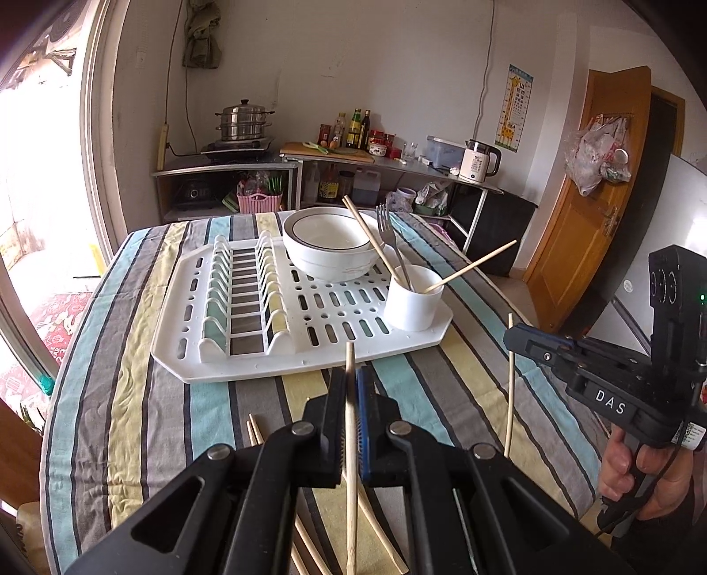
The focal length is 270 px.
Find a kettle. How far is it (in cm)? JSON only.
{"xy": [477, 154], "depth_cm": 114.3}
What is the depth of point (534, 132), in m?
1.394
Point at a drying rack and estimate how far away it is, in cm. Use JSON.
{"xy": [241, 314], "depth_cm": 32.9}
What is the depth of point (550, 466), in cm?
21.0
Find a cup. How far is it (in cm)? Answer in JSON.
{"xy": [408, 310], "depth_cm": 32.2}
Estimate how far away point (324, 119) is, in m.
1.326
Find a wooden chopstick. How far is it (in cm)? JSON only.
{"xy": [251, 424], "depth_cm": 22.9}
